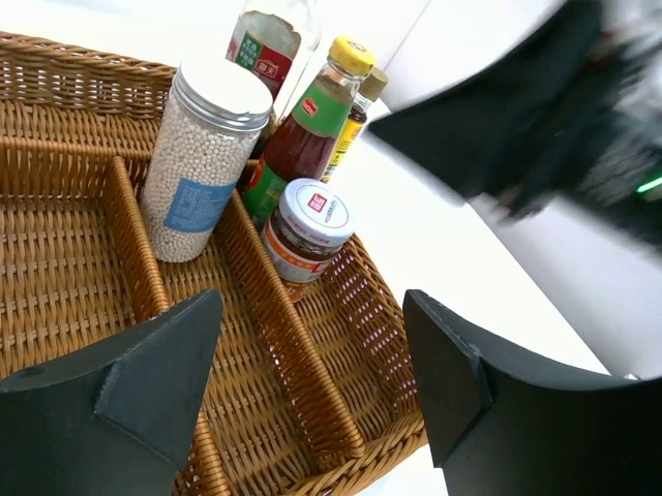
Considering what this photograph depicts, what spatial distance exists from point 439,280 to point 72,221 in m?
0.41

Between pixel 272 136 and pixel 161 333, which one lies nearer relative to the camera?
pixel 161 333

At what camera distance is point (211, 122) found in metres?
0.23

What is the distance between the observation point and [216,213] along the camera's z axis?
0.974 feet

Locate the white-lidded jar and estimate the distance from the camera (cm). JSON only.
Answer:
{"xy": [304, 227], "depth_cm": 28.7}

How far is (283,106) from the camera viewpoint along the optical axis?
1.137 ft

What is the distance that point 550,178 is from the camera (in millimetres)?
189

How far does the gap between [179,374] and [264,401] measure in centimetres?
19.8

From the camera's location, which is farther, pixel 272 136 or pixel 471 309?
pixel 471 309

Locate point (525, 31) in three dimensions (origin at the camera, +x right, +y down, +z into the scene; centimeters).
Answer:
(34.0, -37.3, 66.9)

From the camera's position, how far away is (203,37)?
60.2 cm

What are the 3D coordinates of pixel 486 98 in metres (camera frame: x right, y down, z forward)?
(0.079, -0.075, 0.193)

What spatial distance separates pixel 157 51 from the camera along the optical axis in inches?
20.30

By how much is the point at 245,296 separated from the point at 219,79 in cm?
16.8

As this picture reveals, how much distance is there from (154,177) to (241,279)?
0.350 feet

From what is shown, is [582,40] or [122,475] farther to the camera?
[582,40]

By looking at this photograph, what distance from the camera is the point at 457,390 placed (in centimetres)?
9.1

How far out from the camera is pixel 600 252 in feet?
2.10
